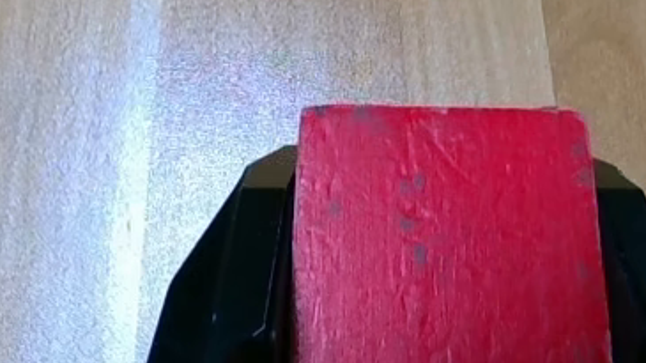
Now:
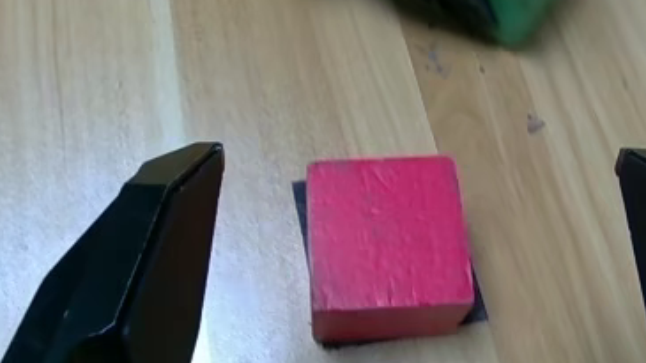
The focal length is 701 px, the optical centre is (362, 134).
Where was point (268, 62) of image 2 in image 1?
out of view
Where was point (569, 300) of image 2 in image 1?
out of view
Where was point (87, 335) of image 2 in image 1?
on the gripper
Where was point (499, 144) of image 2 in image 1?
out of view
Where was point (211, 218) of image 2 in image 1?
on the gripper
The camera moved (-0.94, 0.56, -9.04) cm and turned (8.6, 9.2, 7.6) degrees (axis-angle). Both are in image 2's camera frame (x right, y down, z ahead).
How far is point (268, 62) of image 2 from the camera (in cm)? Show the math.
Same point in image 1: out of view, so can't triangulate
Depth ≈ 25.0 cm
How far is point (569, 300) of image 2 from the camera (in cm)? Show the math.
Same point in image 1: out of view, so can't triangulate
Depth ≈ 21.3 cm
